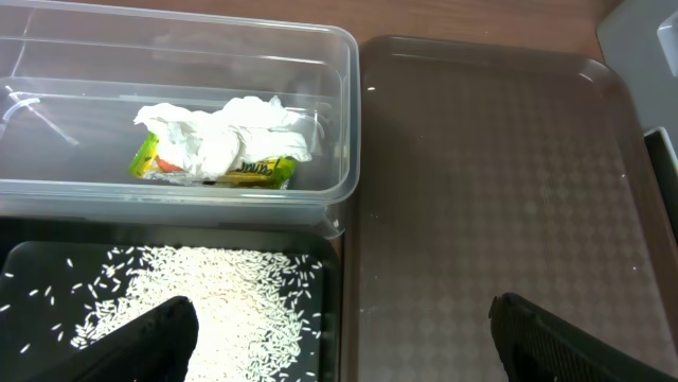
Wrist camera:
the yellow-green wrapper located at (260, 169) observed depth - 10.8 inches
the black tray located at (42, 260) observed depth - 10.5 inches
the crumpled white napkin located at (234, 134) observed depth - 10.4 inches
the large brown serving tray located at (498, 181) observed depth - 13.0 inches
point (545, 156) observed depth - 13.6 inches
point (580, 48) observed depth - 15.9 inches
